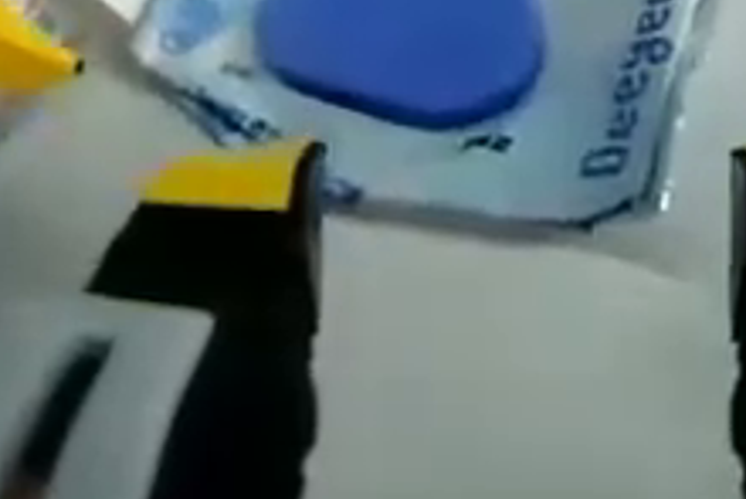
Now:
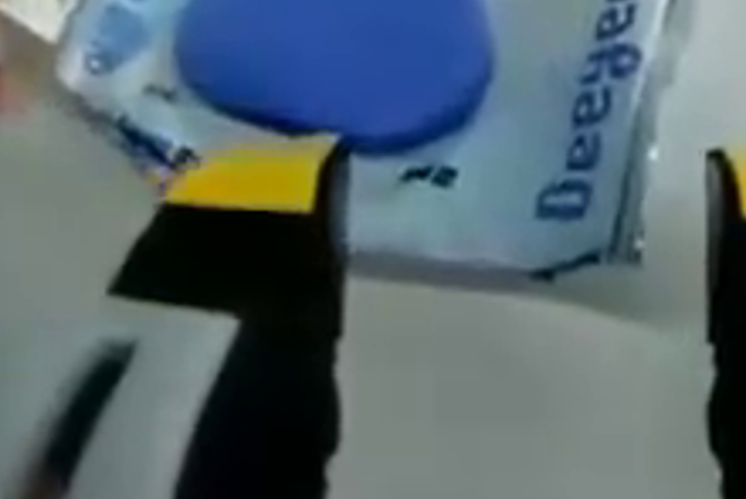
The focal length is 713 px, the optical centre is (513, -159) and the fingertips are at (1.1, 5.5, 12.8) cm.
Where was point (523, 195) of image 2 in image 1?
[569, 158]
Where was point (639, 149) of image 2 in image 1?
[669, 120]
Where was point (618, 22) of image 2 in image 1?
[656, 20]
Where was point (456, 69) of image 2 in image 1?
[511, 58]
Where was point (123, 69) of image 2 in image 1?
[199, 49]
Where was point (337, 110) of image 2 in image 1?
[400, 91]
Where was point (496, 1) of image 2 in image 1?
[549, 1]
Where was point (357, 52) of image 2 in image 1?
[421, 42]
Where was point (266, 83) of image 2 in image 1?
[337, 66]
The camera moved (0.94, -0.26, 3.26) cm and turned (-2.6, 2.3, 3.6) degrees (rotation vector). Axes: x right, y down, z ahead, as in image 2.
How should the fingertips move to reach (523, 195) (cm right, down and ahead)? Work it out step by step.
Match in image 1: (569, 158)
Lens distortion: noticeable, but triangulation still works here
With the camera's turn undone = (569, 158) rotated by (2.6, -2.3, -3.6) degrees = (558, 116)
Parallax in y = 116 − 195 = -79 px
Pixels from centre = 116 − (-159) = 275 px
Depth = (focal length × move down − pixels from centre × move ahead) / parallax = (713 × (-0.26) − 275 × 3.26) / (-79) = (-185.38 − 896.5) / (-79) = -1081.88 / (-79) = 13.7 cm
Right of the camera ≈ 0.2 cm
Down from the camera ≈ 7.5 cm
From the fingertips = (right, down, depth) − fingertips = (0.2, 7.5, 13.7) − (1.1, 5.5, 12.8) = (-0.9, 2.0, 0.9) cm
Between the fingers? no
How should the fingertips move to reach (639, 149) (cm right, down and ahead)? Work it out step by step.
Match in image 1: (669, 120)
Lens distortion: noticeable, but triangulation still works here
With the camera's turn undone = (669, 120) rotated by (2.6, -2.3, -3.6) degrees = (653, 72)
Parallax in y = 72 − 149 = -77 px
Pixels from centre = 72 − (-159) = 231 px
Depth = (focal length × move down − pixels from centre × move ahead) / parallax = (713 × (-0.26) − 231 × 3.26) / (-77) = (-185.38 − 753.06) / (-77) = -938.44 / (-77) = 12.2 cm
Right of the camera ≈ 2.3 cm
Down from the camera ≈ 5.7 cm
From the fingertips = (right, down, depth) − fingertips = (2.3, 5.7, 12.2) − (1.1, 5.5, 12.8) = (1.2, 0.2, -0.6) cm
Between the fingers? yes
